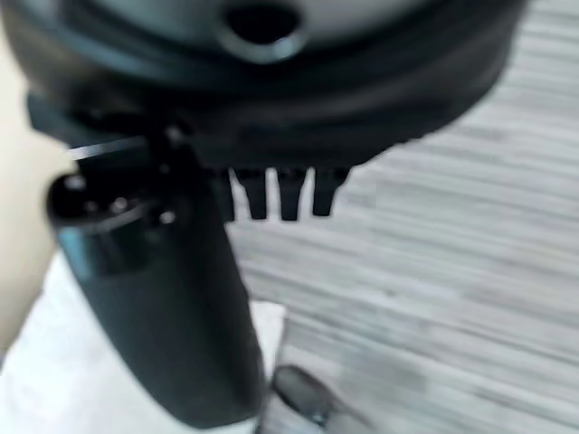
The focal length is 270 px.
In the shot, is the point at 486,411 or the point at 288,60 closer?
the point at 288,60

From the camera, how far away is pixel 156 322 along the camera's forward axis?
0.217 ft

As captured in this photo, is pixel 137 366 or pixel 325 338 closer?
pixel 137 366

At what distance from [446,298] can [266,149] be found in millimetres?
557

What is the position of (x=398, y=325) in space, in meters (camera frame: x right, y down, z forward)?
(0.204, 0.186, 0.505)

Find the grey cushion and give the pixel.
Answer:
[54,363]

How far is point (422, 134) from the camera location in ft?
0.21

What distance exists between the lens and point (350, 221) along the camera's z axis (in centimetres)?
59.7

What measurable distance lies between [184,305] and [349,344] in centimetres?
50.7

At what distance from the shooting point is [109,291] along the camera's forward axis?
6.2 centimetres

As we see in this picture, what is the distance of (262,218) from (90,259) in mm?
78

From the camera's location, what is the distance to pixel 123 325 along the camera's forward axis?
6.6 centimetres

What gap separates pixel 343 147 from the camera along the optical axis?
0.07m

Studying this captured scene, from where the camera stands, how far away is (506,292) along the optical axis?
1.623 ft

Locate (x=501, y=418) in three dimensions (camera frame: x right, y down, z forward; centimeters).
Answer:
(34.0, 30.7, 42.7)

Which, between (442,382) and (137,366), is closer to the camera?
(137,366)

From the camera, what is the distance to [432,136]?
2.090ft
